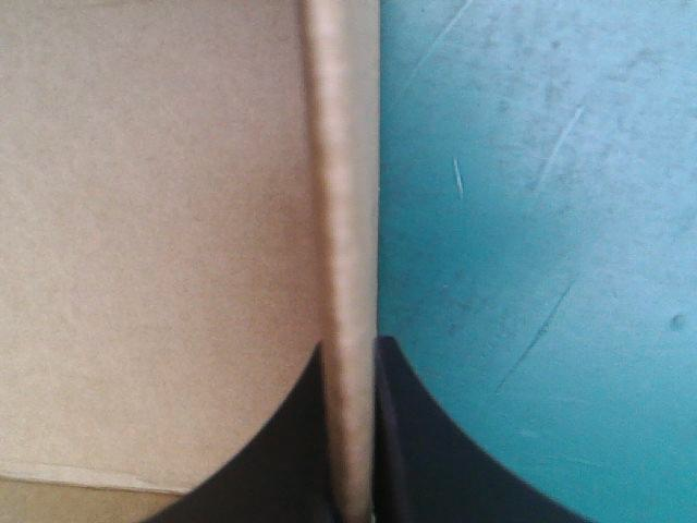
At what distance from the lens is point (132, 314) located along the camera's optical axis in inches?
7.27

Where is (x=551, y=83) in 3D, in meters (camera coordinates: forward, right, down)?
(0.148, 0.056, -0.042)

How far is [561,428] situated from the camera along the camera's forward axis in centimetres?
17.3

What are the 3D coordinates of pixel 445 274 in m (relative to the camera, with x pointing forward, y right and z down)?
(0.167, 0.031, 0.012)

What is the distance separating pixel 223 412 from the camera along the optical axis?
18.9cm

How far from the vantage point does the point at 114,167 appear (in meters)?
0.17

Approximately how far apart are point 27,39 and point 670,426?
229mm

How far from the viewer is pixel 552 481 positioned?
0.18 m

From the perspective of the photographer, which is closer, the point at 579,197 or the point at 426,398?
the point at 426,398

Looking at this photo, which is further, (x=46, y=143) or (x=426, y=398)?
(x=46, y=143)

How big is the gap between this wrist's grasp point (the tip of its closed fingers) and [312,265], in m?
0.05

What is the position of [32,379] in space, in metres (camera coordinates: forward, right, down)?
(0.197, -0.114, 0.052)

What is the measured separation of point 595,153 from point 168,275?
136 millimetres

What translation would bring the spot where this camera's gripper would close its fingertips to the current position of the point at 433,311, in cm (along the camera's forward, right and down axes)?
(4.8, 2.6, -0.8)

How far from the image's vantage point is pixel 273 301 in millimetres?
175

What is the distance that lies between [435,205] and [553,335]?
54mm

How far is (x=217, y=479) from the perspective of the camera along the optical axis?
0.07 m

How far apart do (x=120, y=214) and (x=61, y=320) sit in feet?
0.15

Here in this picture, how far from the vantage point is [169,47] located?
0.16 m

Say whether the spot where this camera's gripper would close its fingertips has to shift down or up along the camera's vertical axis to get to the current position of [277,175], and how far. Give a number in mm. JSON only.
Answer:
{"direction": "up", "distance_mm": 50}

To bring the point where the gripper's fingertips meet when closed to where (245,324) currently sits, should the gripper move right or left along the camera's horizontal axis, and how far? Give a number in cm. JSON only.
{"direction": "left", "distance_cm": 3.5}

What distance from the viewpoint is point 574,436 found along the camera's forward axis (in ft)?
0.57

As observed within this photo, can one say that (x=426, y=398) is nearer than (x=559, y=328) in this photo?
Yes

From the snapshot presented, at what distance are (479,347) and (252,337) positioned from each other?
2.92 inches
